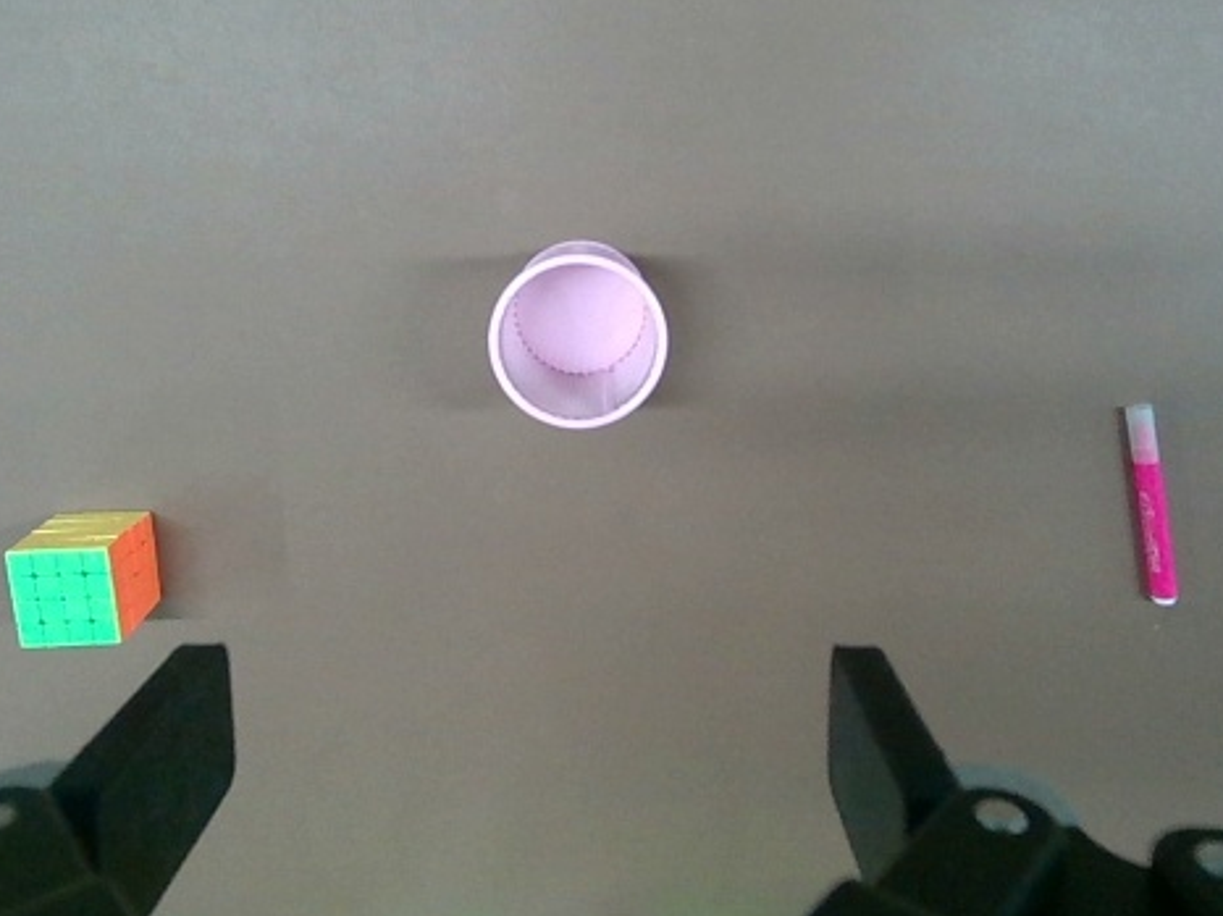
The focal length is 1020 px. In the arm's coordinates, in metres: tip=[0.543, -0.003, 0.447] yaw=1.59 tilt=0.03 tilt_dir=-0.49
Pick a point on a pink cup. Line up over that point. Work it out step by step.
Pink cup: pixel (578, 334)
Where the gripper would land: (589, 348)
Gap right in the image ≈ -0.007 m
Gap up in the image ≈ 0.008 m
Image right, in the arm's axes = (cos(yaw), sin(yaw)) = (cos(1.59), sin(1.59)) = (-0.019, 1.000)
Image up, in the arm's axes = (-sin(yaw), cos(yaw)) = (-1.000, -0.019)
Move = gap right × image right + gap up × image up = -0.007 × (-0.019, 1.000) + 0.008 × (-1.000, -0.019) = (-0.008, -0.007) m
New position = tip + move = (0.543, -0.003) + (-0.008, -0.007) = (0.535, -0.010) m
Distance to move = √((-0.008)² + (-0.007)²) = 0.011 m
Already lined up (within 0.02 m)? 0.011 < 0.02, so yes
